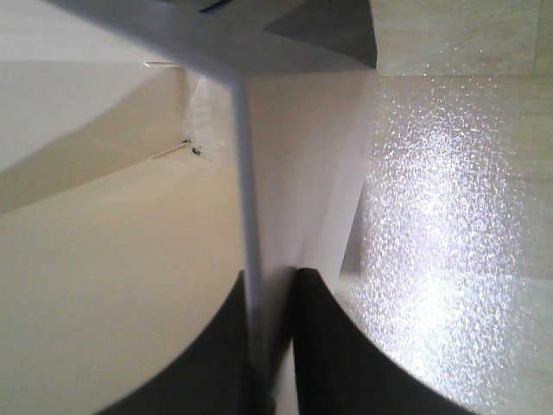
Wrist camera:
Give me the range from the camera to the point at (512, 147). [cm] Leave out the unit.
57.5
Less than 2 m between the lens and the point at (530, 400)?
Yep
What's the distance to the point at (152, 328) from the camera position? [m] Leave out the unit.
0.253
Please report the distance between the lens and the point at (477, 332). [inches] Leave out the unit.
24.2
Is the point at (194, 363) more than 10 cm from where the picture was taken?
Nope
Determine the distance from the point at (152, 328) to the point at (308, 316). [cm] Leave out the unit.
18.9
